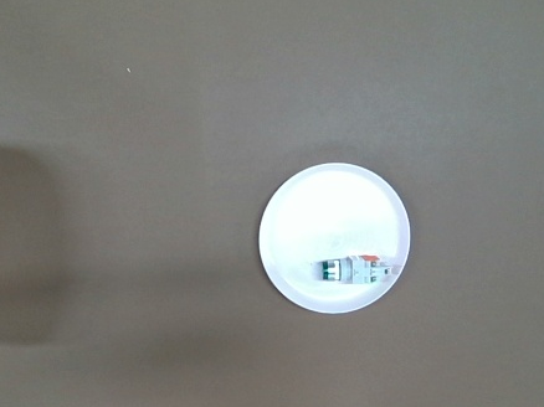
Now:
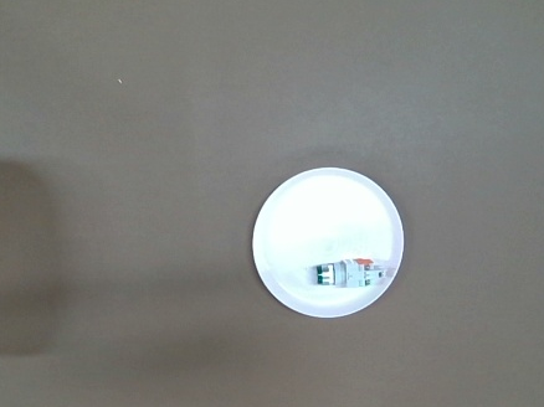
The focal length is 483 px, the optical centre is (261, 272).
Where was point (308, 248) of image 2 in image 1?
[314, 243]
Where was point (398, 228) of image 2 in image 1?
[404, 226]
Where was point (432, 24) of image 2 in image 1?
[445, 21]
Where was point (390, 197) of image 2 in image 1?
[398, 194]
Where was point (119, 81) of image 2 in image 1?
[128, 70]
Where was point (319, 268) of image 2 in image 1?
[325, 264]
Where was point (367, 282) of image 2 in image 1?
[372, 278]
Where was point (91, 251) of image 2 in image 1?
[95, 241]
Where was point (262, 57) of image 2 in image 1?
[273, 50]
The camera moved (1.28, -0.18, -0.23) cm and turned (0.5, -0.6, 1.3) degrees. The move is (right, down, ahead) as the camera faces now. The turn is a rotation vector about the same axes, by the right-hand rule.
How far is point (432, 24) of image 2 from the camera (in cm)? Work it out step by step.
Same point in image 1: (445, 21)
Lens distortion: small
With the camera's turn undone = (445, 21) rotated by (-0.5, 0.6, -1.3) degrees = (444, 21)
Parallax in x = 444 − 432 = 12 px
Pixels from centre = 444 − 261 = 183 px
Depth = (focal length × move right − pixels from centre × move ahead) ÷ parallax = (483 × 1.28 − 183 × (-0.23)) ÷ 12 = (618.24 − (-42.09)) ÷ 12 = 660.33 ÷ 12 = 55.0 cm
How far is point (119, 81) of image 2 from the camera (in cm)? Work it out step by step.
Same point in image 1: (128, 70)
Lens distortion: small
With the camera's turn undone = (128, 70) rotated by (-0.5, 0.6, -1.3) degrees = (129, 78)
Parallax in x = 129 − 119 = 10 px
Pixels from centre = 129 − 261 = -132 px
Depth = (focal length × move right − pixels from centre × move ahead) ÷ parallax = (483 × 1.28 − (-132) × (-0.23)) ÷ 10 = (618.24 − 30.36) ÷ 10 = 587.88 ÷ 10 = 58.8 cm
